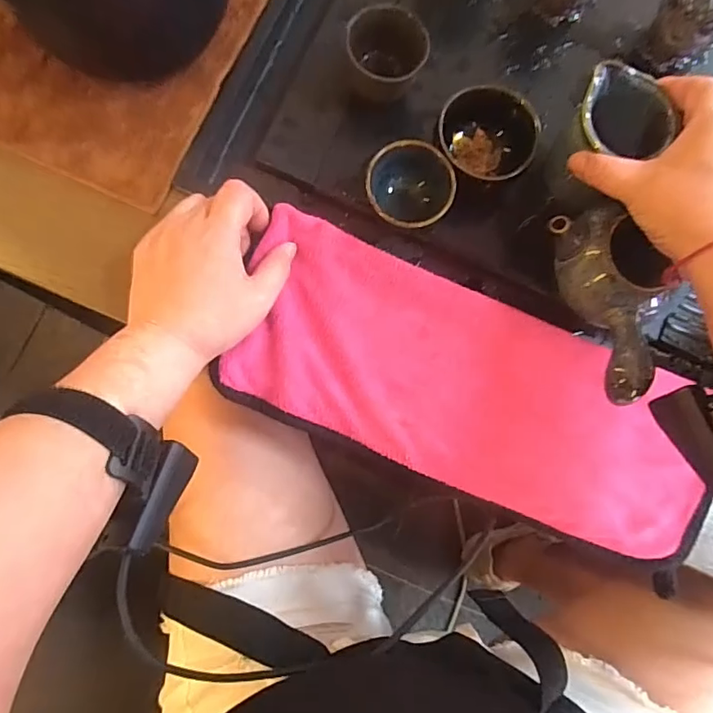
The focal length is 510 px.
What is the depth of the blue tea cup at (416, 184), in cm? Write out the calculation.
Endpoints: (364, 184), (457, 184)
Real size ≈ 6.7 cm
Apparent size = 457 - 364 = 93 px
Depth = focal length × real size / apparent size = 510 × 6.7 / 93 = 36.7 cm
